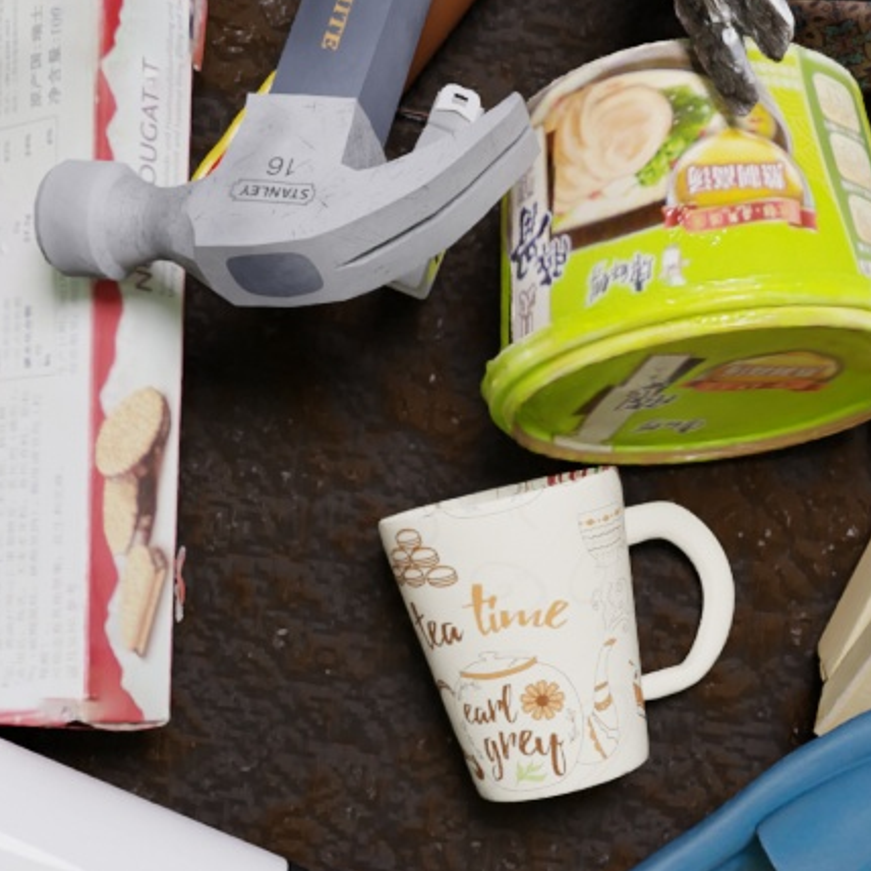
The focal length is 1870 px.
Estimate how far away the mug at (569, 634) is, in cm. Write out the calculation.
Opposite edges: (428, 670), (732, 570)
Actual size ≈ 10.8 cm
Size in the image = sqrt((732 - 428)^2 + (670 - 570)^2) = 320 px
Depth = focal length * actual size / size in the image = 1870 * 10.8 / 320 = 63.1 cm
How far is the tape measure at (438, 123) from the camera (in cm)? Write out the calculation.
Opposite edges: (462, 85), (406, 295)
Actual size ≈ 7.3 cm
Size in the image = sqrt((462 - 406)^2 + (295 - 85)^2) = 217 px
Depth = focal length * actual size / size in the image = 1870 * 7.3 / 217 = 62.9 cm
